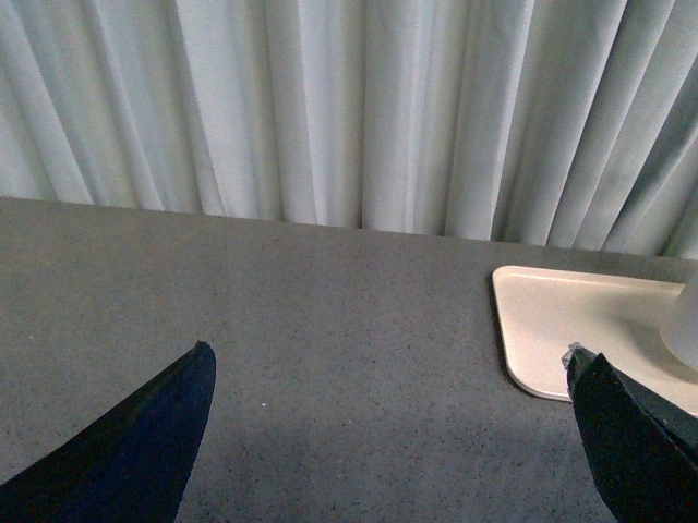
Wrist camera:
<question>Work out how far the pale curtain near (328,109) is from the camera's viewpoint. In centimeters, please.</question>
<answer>Estimated at 61.8 centimeters.</answer>
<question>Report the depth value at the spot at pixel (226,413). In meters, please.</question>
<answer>Close to 0.378 meters.</answer>
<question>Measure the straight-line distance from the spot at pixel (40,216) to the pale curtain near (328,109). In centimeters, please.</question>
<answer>roughly 51.9 centimeters</answer>
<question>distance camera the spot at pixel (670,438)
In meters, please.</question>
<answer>I'd say 0.070 meters.</answer>
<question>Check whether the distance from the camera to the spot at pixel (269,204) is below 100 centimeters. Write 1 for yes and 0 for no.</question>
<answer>1</answer>
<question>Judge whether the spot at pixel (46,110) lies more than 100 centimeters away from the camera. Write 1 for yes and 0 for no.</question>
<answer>0</answer>
